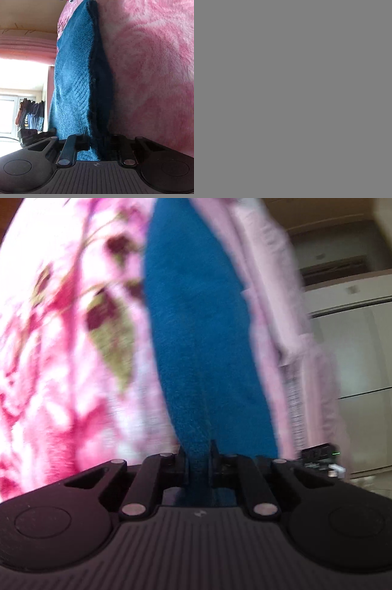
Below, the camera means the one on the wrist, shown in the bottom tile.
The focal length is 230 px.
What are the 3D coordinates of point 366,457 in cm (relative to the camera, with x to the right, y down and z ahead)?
(178.7, 67.2, 181.6)

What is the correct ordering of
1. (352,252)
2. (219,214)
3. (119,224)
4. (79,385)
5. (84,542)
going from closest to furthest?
(84,542), (79,385), (119,224), (219,214), (352,252)

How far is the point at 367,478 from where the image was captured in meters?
1.518

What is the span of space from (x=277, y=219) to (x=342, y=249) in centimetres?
125.4

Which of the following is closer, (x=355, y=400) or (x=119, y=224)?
(x=119, y=224)

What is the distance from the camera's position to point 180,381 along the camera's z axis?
150mm

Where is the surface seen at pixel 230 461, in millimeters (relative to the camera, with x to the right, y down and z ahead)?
(16, 32, 103)

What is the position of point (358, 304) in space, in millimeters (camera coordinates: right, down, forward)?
(1609, -886, 1689)

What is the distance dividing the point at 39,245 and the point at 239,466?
22.6 cm

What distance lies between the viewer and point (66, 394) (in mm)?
136

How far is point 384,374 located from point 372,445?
0.737 meters

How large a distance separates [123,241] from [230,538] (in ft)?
0.799

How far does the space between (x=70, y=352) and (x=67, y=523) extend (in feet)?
0.407

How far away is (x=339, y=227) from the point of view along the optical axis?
1969 millimetres

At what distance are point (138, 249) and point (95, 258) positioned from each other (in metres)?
0.054

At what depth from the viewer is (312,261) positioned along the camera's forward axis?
2569 millimetres

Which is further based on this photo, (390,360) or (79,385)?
(390,360)

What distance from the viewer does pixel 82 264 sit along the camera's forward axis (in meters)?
0.152

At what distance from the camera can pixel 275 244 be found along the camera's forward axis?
0.722m

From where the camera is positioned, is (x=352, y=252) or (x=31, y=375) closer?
(x=31, y=375)

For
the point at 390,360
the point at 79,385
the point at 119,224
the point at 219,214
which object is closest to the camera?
the point at 79,385

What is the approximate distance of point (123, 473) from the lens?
86mm

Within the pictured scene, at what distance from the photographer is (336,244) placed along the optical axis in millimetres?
2230
